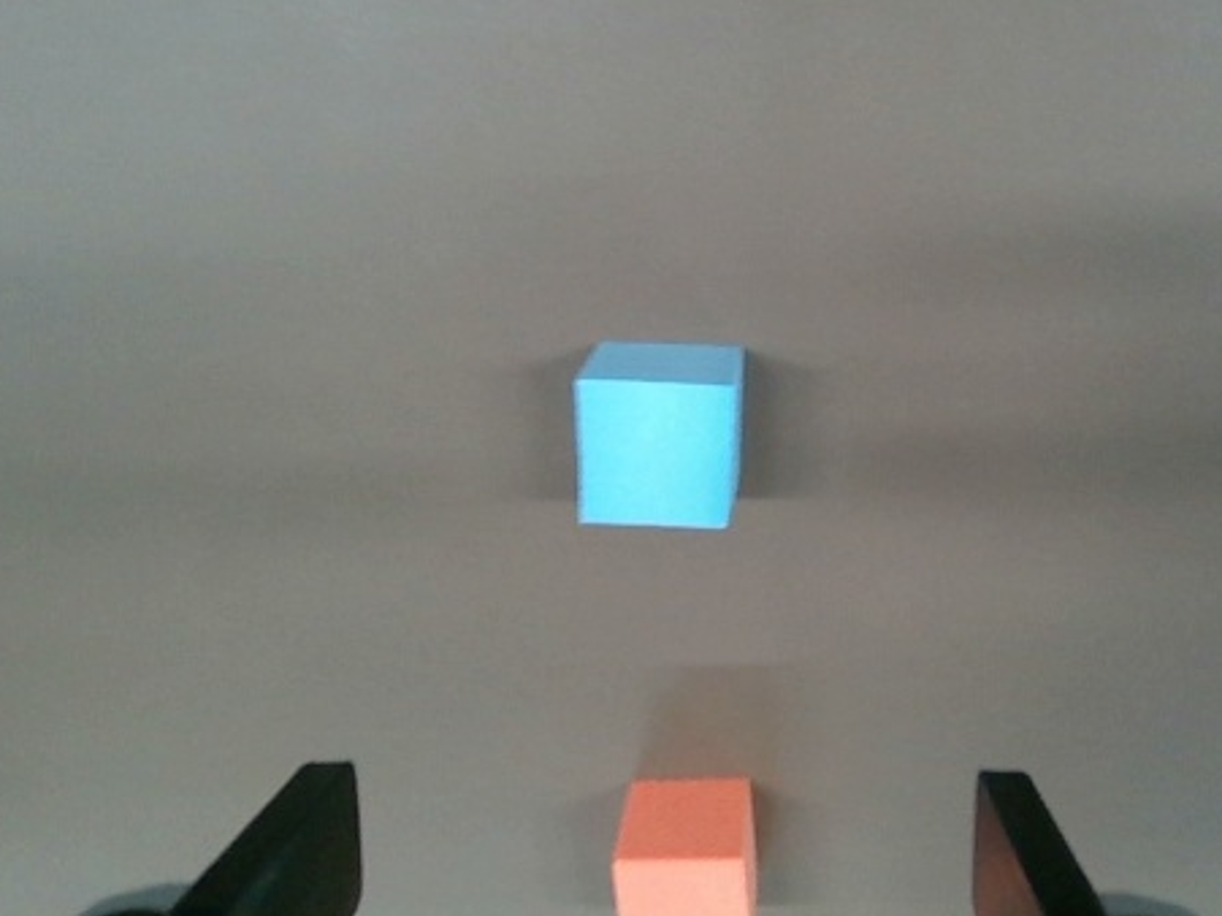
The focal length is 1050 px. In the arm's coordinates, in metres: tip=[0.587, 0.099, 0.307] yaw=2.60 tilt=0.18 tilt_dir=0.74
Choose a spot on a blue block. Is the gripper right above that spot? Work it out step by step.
Blue block: at (659, 405)
Going straight down, the gripper lands at: (750, 344)
Offset right in the picture: about -0.032 m
Offset up in the picture: about -0.010 m
Picture right, in the arm's axes = (cos(yaw), sin(yaw)) = (cos(2.60), sin(2.60)) = (-0.857, 0.516)
Picture up, in the arm's axes = (-sin(yaw), cos(yaw)) = (-0.516, -0.857)
Move = offset right * picture right + offset up * picture up = -0.032 * (-0.857, 0.516) + (-0.010) * (-0.516, -0.857) = (0.033, -0.008) m
Goal = tip + move = (0.587, 0.099) + (0.033, -0.008) = (0.620, 0.091) m
Length of the move = sqrt(0.033^2 + (-0.008)^2) = 0.034 m
Lined up (within 0.02 m)? 0.034 >= 0.02, so no
